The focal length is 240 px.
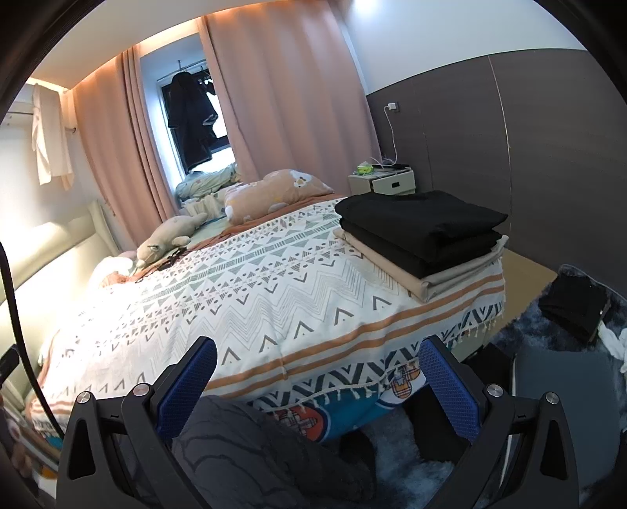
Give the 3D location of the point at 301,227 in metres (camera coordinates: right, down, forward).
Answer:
(-0.061, -0.179, 1.016)

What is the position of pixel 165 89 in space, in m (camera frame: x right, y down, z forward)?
(-1.866, -2.227, 1.902)

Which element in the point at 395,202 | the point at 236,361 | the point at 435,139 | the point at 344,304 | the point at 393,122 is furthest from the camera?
the point at 393,122

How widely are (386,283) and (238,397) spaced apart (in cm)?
39.3

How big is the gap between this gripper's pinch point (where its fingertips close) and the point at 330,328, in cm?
32.3

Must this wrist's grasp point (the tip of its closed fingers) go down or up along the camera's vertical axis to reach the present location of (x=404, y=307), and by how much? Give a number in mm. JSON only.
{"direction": "down", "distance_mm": 39}

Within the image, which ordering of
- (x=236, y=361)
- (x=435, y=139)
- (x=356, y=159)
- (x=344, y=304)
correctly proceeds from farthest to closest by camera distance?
(x=356, y=159)
(x=435, y=139)
(x=344, y=304)
(x=236, y=361)

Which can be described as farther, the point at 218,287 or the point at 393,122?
the point at 393,122

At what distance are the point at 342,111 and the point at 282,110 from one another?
0.533 m

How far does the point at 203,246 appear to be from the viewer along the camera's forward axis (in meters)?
1.252

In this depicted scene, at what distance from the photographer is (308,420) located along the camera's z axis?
48.4 cm

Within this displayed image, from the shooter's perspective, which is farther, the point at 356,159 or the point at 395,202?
the point at 356,159

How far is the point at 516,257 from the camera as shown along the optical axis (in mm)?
1041

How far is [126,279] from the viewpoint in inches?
47.60

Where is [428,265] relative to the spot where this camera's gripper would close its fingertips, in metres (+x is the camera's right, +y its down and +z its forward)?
(0.207, -0.043, 0.281)

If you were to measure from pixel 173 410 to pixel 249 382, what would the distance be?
0.382 m

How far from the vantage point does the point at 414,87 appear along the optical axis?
4.236ft

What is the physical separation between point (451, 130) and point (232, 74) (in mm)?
1727

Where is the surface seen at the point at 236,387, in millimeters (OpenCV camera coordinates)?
(-150, 223, 398)

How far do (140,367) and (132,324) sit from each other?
33.4 centimetres

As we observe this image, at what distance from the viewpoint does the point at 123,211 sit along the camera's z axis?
1562 mm

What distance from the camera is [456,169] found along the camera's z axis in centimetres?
135.3

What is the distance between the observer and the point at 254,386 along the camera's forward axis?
41.1 cm

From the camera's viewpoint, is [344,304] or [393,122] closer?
[344,304]

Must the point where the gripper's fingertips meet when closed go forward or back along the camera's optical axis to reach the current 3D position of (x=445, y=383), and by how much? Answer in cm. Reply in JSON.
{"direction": "back", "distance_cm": 4.7}

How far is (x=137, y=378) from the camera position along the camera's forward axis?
0.401 metres

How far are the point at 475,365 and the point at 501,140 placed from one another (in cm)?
119.2
